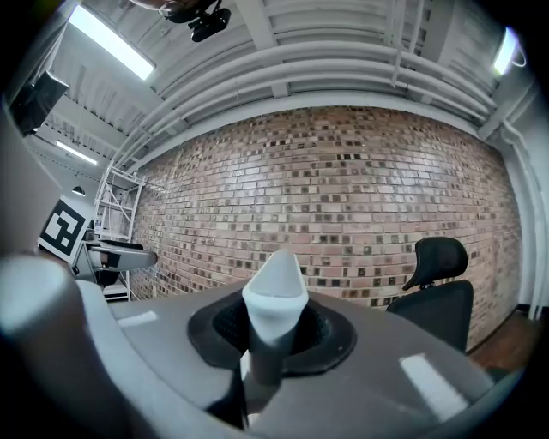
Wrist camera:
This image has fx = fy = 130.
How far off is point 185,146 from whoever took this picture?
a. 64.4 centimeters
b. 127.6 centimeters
b
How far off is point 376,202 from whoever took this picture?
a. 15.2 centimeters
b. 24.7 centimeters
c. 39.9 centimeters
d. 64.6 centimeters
d
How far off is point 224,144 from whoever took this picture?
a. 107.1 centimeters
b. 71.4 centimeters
a
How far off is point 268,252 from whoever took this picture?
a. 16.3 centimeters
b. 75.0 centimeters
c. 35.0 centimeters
b
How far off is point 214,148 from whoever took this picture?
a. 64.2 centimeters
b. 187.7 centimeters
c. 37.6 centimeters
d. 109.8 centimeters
d
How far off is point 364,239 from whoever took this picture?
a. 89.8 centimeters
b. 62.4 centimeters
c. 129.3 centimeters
b
